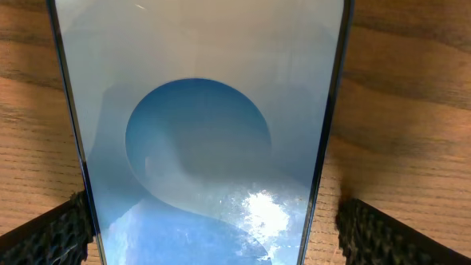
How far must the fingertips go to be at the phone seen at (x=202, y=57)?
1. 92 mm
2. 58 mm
2
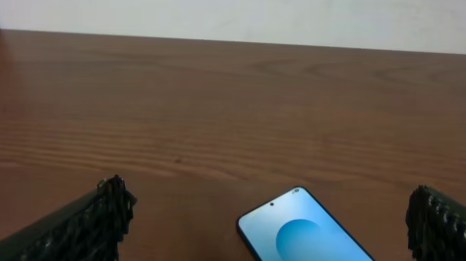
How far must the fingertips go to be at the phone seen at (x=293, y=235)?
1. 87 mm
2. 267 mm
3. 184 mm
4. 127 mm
3
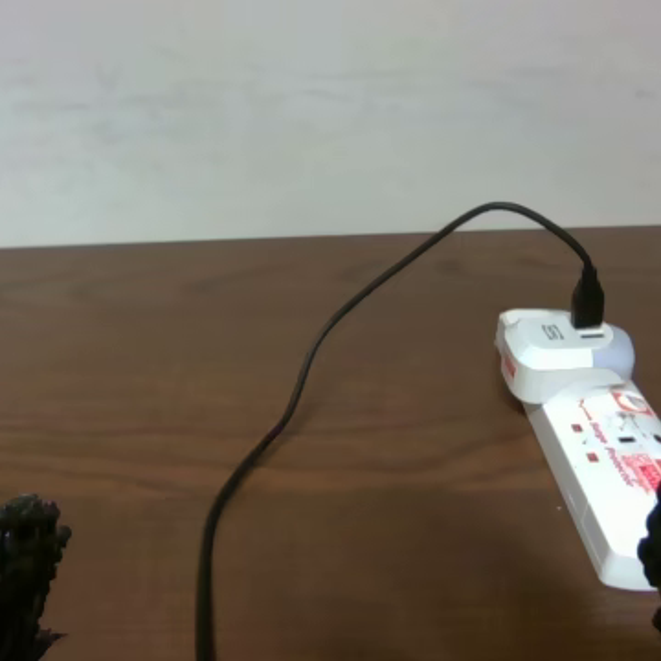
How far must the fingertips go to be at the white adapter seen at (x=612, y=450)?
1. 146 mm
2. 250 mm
2
